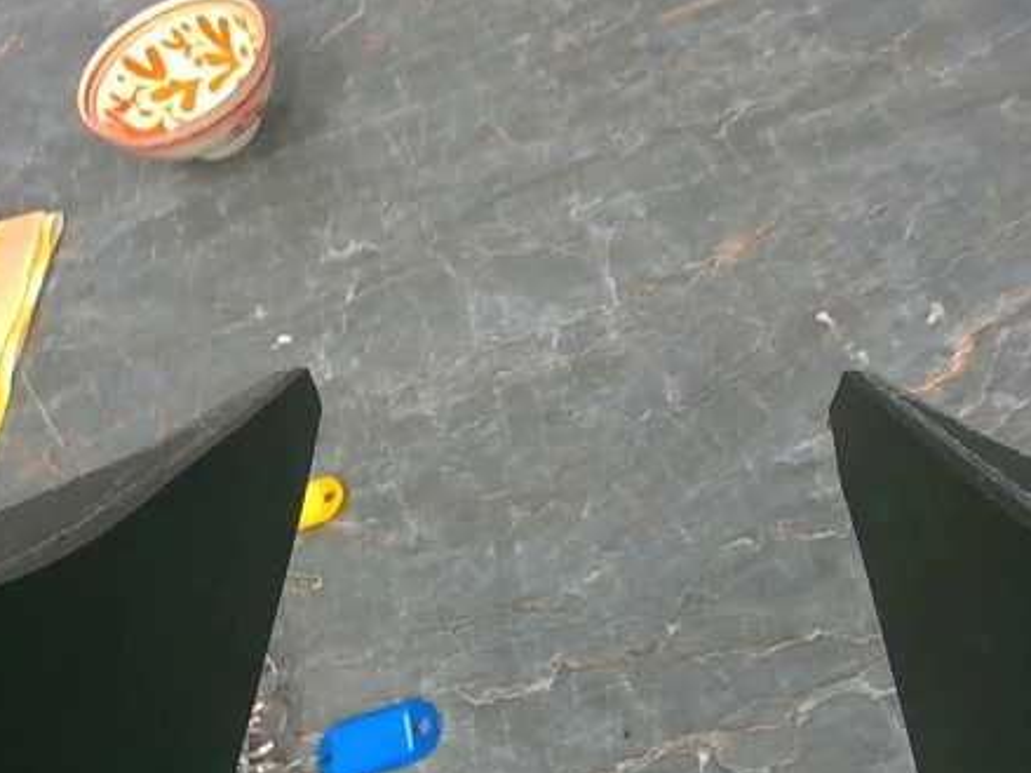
What's the grasp width for the blue tag (cm)? approximately 2.3 cm
Measure the blue tag for me, longest side. Report lengths in cm. approximately 5.0 cm
what is distance of the blue tag to the camera
Report lengths in cm. approximately 35.1 cm
